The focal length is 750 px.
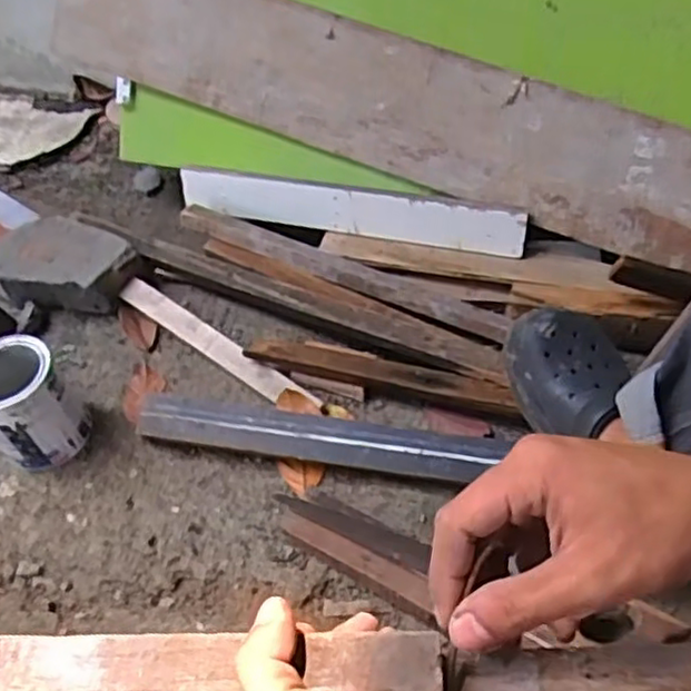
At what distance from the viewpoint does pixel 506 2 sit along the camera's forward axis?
100.6 centimetres

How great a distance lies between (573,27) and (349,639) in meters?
0.939

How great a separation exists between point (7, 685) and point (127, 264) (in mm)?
807

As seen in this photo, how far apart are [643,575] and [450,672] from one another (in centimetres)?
9.1

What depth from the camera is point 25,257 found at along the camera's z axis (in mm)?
1048

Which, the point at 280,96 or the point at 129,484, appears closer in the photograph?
the point at 129,484

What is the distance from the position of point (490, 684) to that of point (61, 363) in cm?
85.0

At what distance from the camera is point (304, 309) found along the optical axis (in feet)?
3.243

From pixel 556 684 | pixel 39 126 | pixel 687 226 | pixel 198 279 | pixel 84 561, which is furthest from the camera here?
pixel 39 126

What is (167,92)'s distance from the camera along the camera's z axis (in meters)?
1.071

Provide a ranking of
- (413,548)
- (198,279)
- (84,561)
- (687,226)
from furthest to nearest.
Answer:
1. (198,279)
2. (687,226)
3. (84,561)
4. (413,548)

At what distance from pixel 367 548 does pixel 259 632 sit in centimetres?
49.7

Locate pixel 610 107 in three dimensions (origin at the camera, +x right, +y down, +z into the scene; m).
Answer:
(0.333, -0.298, 0.953)

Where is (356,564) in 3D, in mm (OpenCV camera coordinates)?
(12, 227, 766)

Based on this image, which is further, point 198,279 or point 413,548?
point 198,279

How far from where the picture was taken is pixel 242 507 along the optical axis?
873mm

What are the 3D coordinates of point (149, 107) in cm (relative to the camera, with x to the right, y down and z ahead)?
(-27.7, -33.6, 109.2)

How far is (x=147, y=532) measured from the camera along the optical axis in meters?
0.861

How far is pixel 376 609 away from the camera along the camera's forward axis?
0.782 meters

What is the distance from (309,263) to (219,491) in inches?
12.94

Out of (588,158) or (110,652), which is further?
(588,158)

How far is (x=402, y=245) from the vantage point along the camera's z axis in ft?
3.474

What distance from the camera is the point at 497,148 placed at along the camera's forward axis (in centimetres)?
100.0
